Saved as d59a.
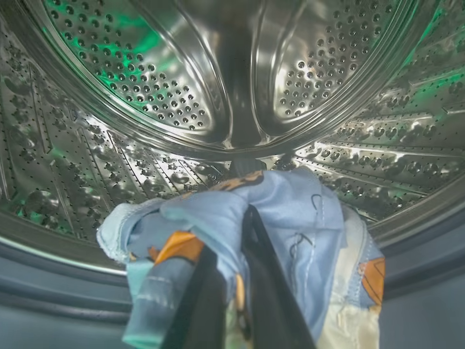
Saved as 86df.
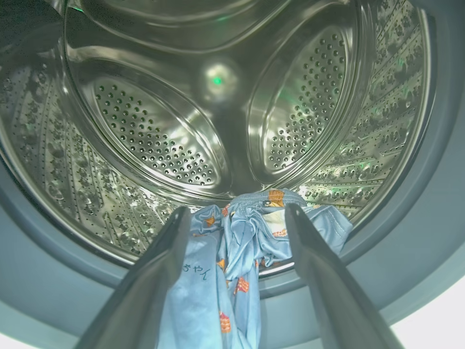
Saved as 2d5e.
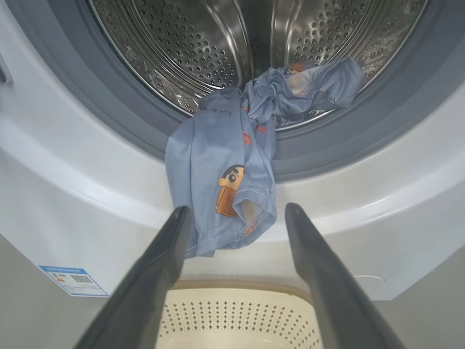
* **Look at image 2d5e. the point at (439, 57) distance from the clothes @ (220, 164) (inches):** 7
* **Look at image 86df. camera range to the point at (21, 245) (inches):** 7
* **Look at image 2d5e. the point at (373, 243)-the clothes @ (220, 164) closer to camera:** clothes @ (220, 164)
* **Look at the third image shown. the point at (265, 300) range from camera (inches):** 14
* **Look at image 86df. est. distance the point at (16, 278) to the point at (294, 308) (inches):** 8
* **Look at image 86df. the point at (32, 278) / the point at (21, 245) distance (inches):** 1
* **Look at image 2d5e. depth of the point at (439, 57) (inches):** 6
